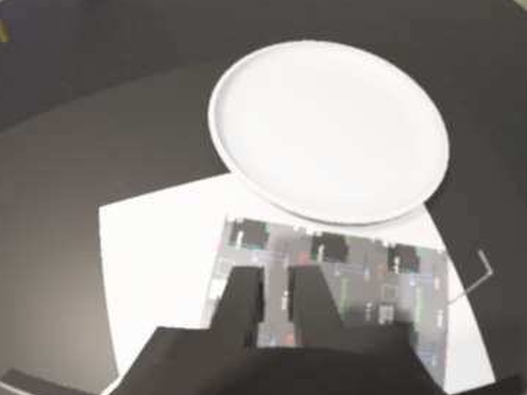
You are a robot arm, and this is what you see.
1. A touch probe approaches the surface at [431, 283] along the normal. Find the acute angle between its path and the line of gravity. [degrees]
0
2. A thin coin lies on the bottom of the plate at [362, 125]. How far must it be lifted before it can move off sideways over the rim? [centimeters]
2
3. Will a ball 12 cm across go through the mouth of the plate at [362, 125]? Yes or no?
Yes.
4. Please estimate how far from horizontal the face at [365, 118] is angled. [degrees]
0
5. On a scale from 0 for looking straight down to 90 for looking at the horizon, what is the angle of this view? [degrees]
29
